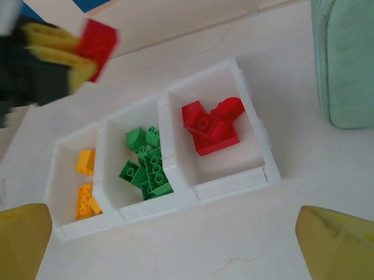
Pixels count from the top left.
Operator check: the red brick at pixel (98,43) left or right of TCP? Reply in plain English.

For alignment with the red brick at pixel (98,43), the direction of travel is left.

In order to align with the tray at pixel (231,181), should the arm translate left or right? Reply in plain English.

In this image, the tray at pixel (231,181) sits on the gripper's right.

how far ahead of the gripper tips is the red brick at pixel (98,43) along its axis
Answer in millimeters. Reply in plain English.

Along where the gripper points, the separation between its tips and the red brick at pixel (98,43) is 184 mm.

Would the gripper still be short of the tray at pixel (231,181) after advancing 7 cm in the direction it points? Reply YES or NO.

YES

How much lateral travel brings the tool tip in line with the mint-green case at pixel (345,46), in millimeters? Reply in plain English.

The TCP must translate sideways to align with the mint-green case at pixel (345,46), by 135 mm right.

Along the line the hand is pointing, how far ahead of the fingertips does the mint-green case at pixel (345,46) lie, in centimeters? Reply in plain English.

For the fingertips to be even with the mint-green case at pixel (345,46), the arm must advance 13.3 cm.

